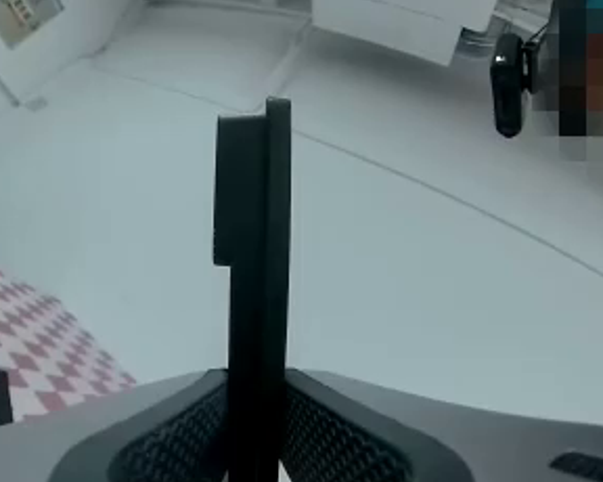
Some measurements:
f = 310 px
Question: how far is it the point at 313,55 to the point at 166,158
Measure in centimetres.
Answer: 115.9 centimetres

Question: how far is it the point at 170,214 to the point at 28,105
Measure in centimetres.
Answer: 183.1 centimetres

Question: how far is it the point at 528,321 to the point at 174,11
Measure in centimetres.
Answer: 322.3 centimetres

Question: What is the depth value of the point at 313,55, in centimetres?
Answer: It's about 185.7 centimetres away.

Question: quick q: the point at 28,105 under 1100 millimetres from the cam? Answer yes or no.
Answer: no

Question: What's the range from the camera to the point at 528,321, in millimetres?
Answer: Estimated at 1126 millimetres.

